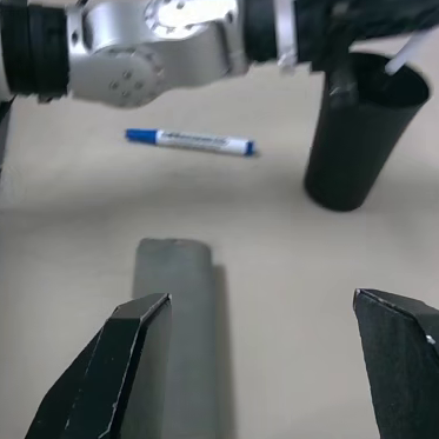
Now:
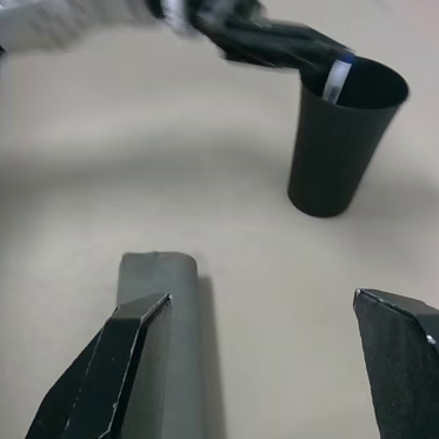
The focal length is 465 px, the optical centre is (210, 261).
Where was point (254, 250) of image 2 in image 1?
[268, 241]
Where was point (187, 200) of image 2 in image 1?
[204, 189]
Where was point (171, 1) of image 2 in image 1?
moved
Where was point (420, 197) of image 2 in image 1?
[434, 195]
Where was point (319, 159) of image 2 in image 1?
[337, 154]
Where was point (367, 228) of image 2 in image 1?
[380, 224]
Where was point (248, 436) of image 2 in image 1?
[258, 421]
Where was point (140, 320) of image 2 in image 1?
on the gripper
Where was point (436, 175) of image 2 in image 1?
out of view
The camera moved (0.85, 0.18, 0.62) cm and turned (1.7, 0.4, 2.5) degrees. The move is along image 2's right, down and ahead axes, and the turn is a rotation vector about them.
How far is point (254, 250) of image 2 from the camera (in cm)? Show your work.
In image 1: (268, 241)
Lens distortion: small
With the camera's turn undone = (268, 241) rotated by (-1.7, -0.4, -2.5) degrees = (264, 252)
Disparity in x = 264 − 254 = 10 px
Pixels from centre = 264 − 210 = 54 px
Depth = (focal length × move right − pixels from centre × move ahead) ÷ disparity = (465 × 0.85 − 54 × 0.62) ÷ 10 = (395.25 − 33.48) ÷ 10 = 361.77 ÷ 10 = 36.2 cm
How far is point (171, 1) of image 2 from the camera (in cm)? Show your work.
In image 1: it moved, so can't triangulate
Depth by eye ≈ 27.6 cm
